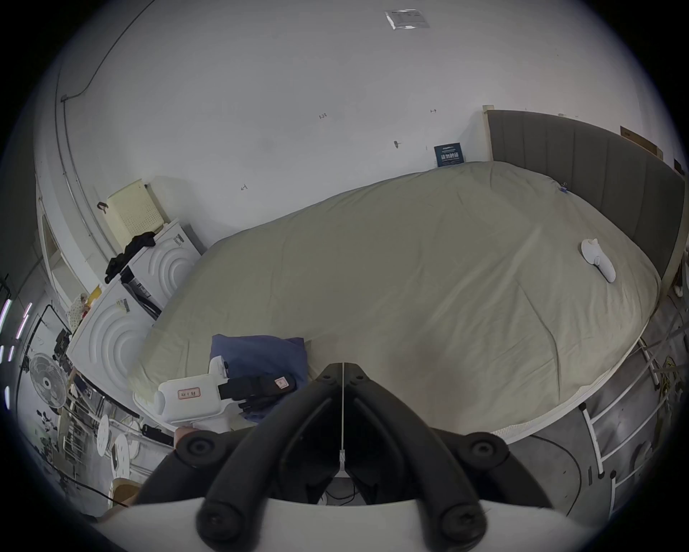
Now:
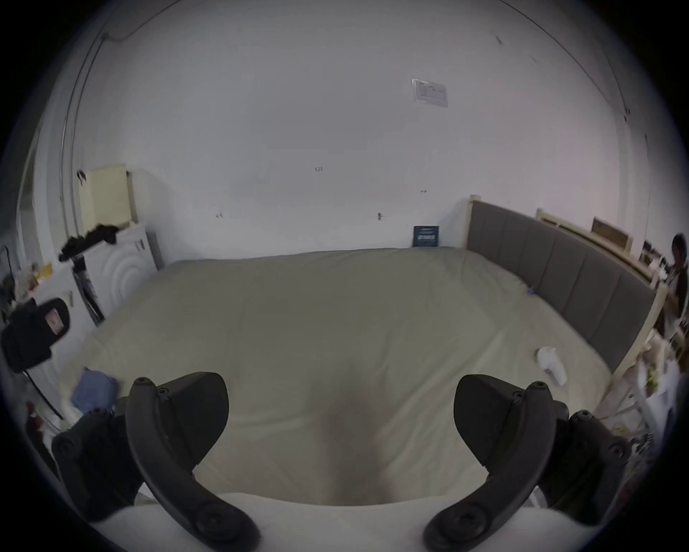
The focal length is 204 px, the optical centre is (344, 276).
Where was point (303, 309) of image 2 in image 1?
[336, 239]
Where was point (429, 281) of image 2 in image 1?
[457, 191]
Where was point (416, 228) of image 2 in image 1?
[436, 148]
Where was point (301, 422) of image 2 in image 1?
[342, 332]
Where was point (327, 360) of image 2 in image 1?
[363, 273]
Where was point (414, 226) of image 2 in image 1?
[434, 147]
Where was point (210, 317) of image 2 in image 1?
[253, 270]
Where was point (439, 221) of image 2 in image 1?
[458, 137]
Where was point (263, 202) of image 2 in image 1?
[280, 162]
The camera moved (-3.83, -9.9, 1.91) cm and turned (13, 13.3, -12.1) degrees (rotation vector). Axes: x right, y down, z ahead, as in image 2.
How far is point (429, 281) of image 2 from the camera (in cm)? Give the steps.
Same point in image 1: (457, 191)
Lens distortion: too large to triangulate
Depth: about 78.8 cm
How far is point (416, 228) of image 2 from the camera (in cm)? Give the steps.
Same point in image 1: (436, 148)
Lens distortion: too large to triangulate
Depth: about 120.0 cm
